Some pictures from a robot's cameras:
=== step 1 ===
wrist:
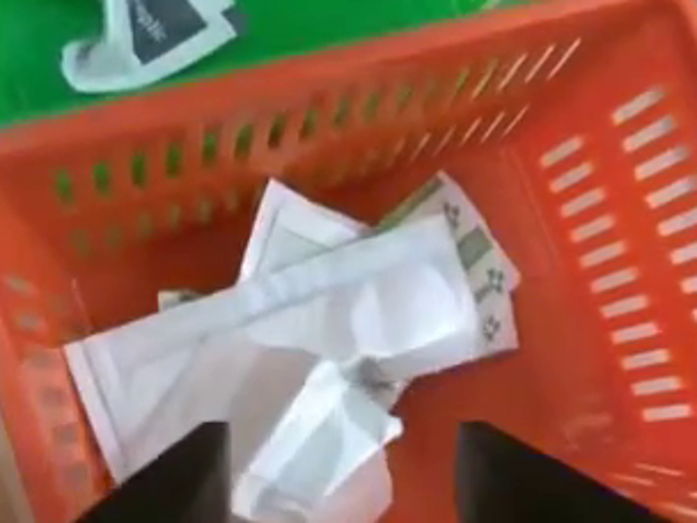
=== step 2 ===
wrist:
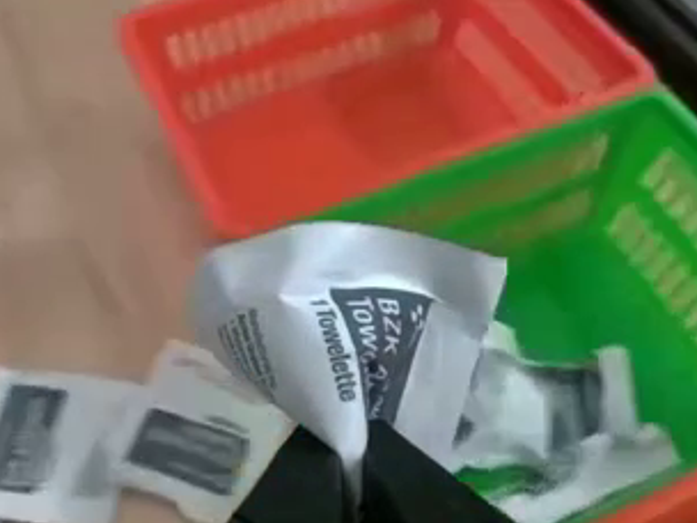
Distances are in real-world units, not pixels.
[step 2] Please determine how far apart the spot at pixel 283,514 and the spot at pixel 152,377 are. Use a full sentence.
The real-world distance between the spot at pixel 283,514 and the spot at pixel 152,377 is approximately 186mm.
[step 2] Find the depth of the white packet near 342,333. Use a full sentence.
Looking through the camera, the white packet near 342,333 is about 107mm away.
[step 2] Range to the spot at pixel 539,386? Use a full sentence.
The range from the camera to the spot at pixel 539,386 is 236mm.
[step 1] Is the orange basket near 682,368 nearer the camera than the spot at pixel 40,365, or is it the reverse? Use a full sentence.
Out of the orange basket near 682,368 and the spot at pixel 40,365, closest to the camera is the spot at pixel 40,365.
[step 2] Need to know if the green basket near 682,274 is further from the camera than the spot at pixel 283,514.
Yes
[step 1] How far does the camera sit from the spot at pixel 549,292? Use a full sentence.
The photo places the spot at pixel 549,292 at a depth of 201mm.
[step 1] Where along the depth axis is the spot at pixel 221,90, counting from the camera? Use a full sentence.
The estimated depth of the spot at pixel 221,90 from the camera is 132mm.
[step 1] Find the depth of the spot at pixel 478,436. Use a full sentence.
From the lens, the spot at pixel 478,436 is about 99mm away.
